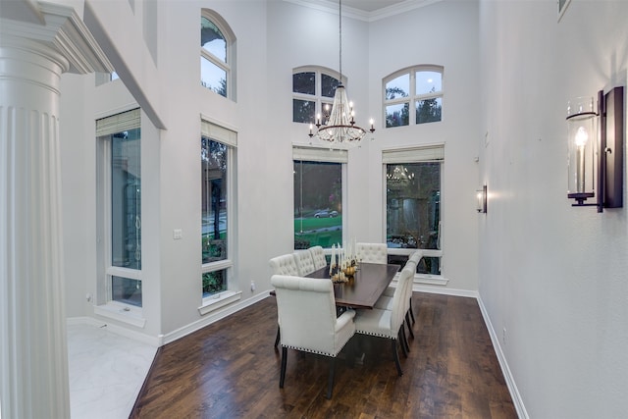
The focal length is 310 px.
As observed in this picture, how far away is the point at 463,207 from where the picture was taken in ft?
18.3

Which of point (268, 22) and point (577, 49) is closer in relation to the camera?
point (577, 49)

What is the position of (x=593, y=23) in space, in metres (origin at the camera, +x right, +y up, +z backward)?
(1.17, 0.78, -1.28)

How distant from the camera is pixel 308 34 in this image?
591 cm

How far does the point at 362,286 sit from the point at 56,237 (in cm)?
280

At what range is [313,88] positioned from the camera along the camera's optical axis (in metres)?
6.12

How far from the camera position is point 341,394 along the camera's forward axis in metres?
2.61

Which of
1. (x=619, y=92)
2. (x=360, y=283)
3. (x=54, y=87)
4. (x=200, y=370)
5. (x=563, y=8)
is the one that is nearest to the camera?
(x=619, y=92)

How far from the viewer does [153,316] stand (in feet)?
11.7

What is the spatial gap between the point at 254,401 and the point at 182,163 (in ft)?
9.13

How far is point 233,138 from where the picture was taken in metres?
4.71

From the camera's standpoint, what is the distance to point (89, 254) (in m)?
4.22

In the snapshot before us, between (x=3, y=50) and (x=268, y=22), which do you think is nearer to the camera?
(x=3, y=50)

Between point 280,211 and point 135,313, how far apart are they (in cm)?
276

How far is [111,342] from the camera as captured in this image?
12.1 feet

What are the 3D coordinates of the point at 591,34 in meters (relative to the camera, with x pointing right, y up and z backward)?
(1.18, 0.74, -1.30)

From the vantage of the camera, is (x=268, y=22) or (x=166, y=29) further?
(x=268, y=22)

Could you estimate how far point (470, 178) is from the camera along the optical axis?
549 cm

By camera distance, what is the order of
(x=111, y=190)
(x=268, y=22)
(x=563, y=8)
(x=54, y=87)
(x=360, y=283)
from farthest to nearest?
(x=268, y=22) > (x=111, y=190) > (x=360, y=283) > (x=563, y=8) > (x=54, y=87)

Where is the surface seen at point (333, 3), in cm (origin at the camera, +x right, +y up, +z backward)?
(38, 405, -601)

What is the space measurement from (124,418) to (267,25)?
5.87 meters

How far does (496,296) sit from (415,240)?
2551 mm

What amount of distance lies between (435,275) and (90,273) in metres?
5.67
